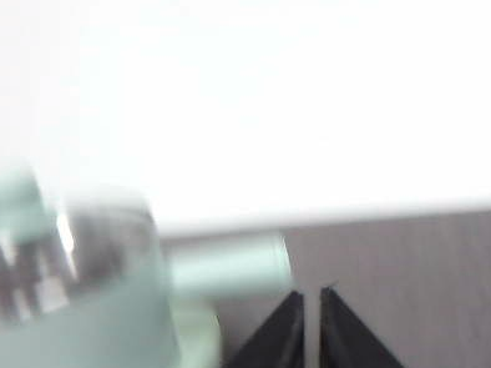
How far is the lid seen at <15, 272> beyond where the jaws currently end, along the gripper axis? approximately 20.4 cm
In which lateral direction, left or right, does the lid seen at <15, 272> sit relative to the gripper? left
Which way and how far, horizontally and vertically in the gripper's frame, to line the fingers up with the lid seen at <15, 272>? 18.5 cm to the left, 11.4 cm down
